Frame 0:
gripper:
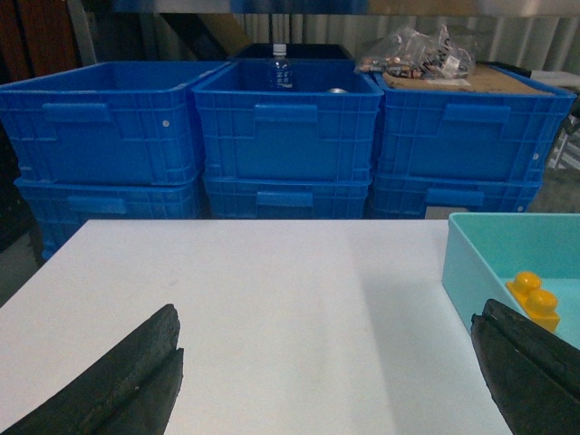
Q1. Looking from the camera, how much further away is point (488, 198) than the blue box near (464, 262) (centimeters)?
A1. Relative to the blue box near (464, 262), point (488, 198) is further back by 27.5 centimetres.

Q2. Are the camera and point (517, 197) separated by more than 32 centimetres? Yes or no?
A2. yes

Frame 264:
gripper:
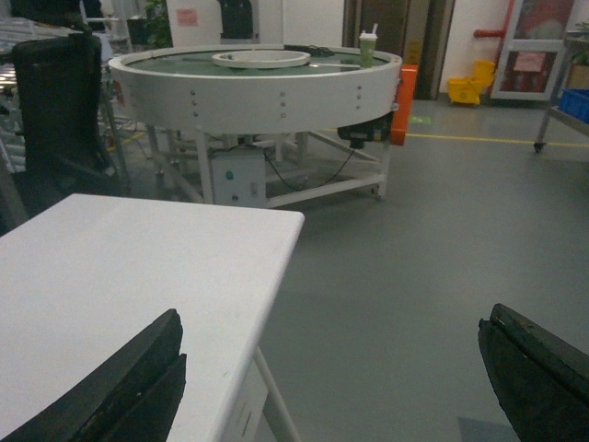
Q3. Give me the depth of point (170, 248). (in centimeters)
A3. The scene depth at point (170, 248) is 60.2 centimetres.

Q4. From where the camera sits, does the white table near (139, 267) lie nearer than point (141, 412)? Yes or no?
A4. no

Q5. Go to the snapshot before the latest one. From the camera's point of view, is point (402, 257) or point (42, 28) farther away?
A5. Given point (42, 28) and point (402, 257), the farther one from the lens is point (42, 28).

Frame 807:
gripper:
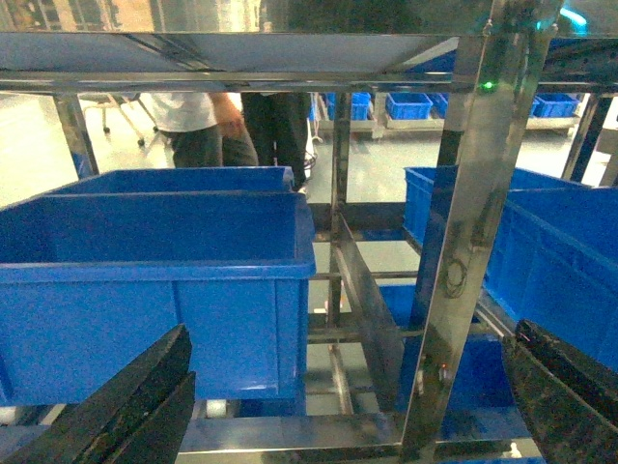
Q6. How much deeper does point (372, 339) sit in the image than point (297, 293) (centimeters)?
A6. The extra depth of point (372, 339) over point (297, 293) is 21.2 centimetres.

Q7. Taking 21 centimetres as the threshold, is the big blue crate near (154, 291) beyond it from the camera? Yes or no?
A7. yes

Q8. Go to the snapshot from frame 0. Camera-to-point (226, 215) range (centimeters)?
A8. From the lens, point (226, 215) is about 71.3 centimetres away.

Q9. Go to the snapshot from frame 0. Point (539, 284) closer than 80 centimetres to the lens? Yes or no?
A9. yes

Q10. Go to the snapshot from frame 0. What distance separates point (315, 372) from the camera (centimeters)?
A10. From the lens, point (315, 372) is about 37.4 centimetres away.

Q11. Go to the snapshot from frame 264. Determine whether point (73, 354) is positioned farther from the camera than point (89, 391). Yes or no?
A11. yes

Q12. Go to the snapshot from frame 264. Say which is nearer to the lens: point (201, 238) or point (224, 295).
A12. Comparing point (201, 238) with point (224, 295), the nearer to the camera is point (224, 295).

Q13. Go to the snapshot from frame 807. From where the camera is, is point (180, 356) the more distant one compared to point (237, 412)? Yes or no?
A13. no

